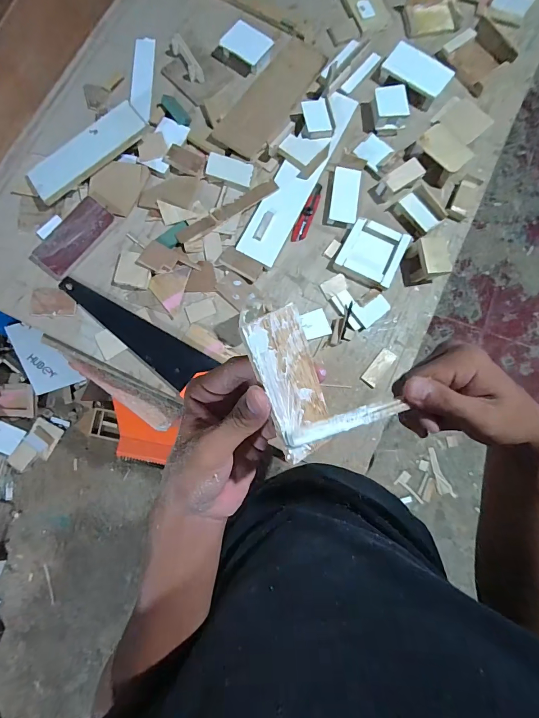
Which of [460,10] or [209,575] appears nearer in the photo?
[209,575]

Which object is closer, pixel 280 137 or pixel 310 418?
pixel 310 418

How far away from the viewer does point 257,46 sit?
0.89 m

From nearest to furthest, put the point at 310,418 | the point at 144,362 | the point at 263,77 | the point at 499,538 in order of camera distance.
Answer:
the point at 310,418 → the point at 499,538 → the point at 144,362 → the point at 263,77

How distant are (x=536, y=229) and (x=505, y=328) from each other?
1.486 feet

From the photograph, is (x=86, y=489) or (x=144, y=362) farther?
(x=86, y=489)

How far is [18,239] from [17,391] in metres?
0.83

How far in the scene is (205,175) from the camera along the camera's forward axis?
860mm

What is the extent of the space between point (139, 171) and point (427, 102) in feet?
2.43

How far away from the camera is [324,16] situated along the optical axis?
0.95m

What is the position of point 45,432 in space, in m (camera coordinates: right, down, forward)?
(-0.919, 0.299, 1.440)

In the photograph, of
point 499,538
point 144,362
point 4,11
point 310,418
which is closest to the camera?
point 310,418

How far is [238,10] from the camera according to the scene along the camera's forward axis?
0.94 m

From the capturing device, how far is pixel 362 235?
0.84 meters

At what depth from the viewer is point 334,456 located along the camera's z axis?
789mm

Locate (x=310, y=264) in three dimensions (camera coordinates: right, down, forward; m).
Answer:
(0.098, -0.228, 0.851)

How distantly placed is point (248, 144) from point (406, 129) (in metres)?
0.41

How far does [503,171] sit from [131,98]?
151.3cm

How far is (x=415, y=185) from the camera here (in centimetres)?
85.1

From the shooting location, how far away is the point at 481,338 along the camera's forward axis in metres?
1.42

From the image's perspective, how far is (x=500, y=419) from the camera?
25.3cm

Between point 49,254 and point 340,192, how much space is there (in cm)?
70.1

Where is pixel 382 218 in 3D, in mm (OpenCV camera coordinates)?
(278, -347, 875)
